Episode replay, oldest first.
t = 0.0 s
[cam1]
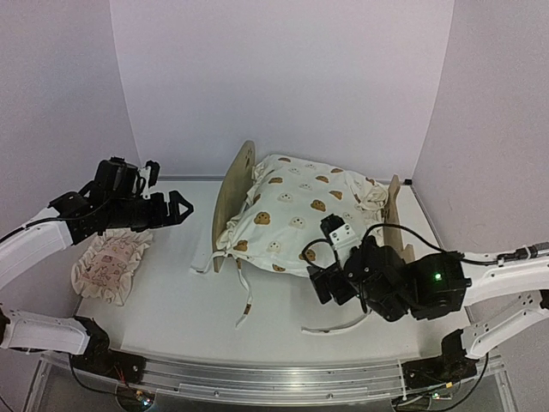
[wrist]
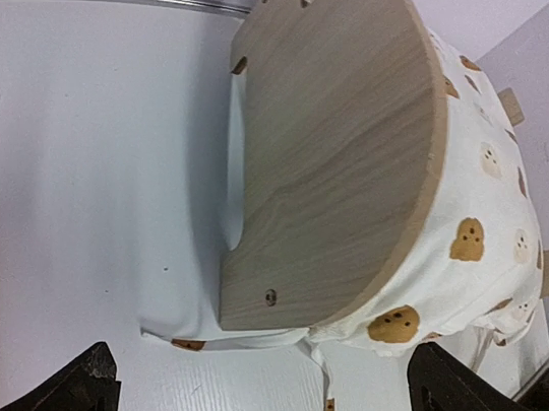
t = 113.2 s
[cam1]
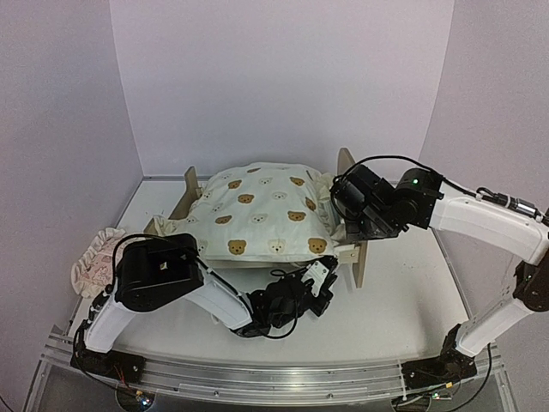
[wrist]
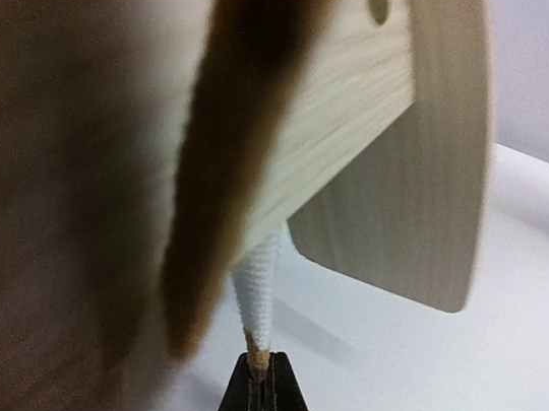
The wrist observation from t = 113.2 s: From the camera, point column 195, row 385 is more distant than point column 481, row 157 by 3 inches.
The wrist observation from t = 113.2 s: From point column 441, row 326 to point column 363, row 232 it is 5 inches.
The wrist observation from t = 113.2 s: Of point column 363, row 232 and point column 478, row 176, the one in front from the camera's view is point column 478, row 176.
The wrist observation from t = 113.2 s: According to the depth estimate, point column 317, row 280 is 8 inches from the camera.
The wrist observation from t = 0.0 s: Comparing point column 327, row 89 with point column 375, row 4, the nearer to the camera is point column 375, row 4.
